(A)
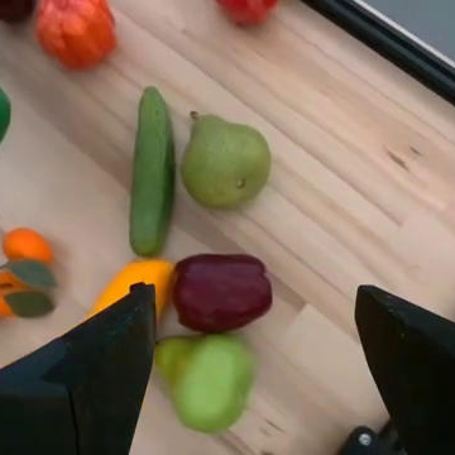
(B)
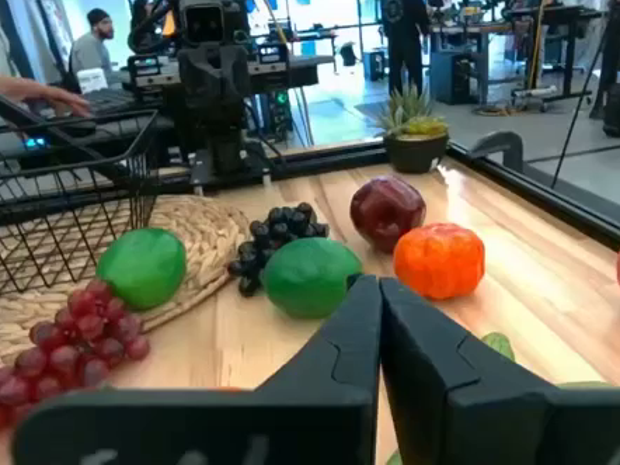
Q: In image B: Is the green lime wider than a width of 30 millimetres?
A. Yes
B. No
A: A
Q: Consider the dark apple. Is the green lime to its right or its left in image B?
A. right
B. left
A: B
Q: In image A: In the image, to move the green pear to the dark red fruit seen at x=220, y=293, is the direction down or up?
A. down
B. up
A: A
